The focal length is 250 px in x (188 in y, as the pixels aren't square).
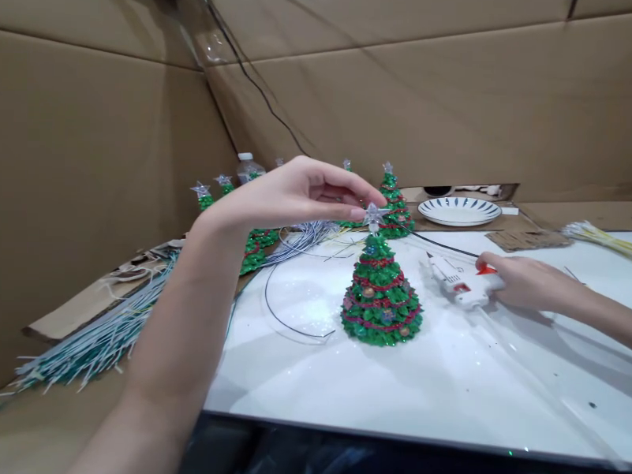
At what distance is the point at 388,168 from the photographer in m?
0.44

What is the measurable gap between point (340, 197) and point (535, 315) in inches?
11.97

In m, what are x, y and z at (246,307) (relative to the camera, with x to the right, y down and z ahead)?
(-0.097, 0.135, 0.391)

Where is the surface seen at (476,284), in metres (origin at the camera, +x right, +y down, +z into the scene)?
(0.202, 0.081, 0.288)

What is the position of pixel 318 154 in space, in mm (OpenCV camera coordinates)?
(9, -281, 633)

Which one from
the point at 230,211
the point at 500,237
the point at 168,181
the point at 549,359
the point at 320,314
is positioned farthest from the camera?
the point at 168,181

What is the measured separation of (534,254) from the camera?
0.37 metres

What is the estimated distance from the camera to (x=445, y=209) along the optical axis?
1.841 feet

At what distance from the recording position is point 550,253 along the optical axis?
36.0 centimetres

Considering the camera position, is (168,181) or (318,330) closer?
(318,330)

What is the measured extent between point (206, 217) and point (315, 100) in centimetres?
55.3

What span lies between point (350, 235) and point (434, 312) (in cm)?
28.5

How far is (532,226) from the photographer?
1.451 feet

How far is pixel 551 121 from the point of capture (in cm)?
45.7

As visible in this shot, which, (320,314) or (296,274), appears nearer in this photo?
(320,314)

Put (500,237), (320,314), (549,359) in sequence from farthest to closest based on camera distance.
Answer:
(500,237), (320,314), (549,359)

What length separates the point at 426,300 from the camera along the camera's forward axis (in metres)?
0.33

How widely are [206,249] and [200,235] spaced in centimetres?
1.5

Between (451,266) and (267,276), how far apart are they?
301 mm

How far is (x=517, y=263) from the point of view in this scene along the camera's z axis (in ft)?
0.85

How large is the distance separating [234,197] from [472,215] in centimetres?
53.0

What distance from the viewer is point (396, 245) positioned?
1.569 feet
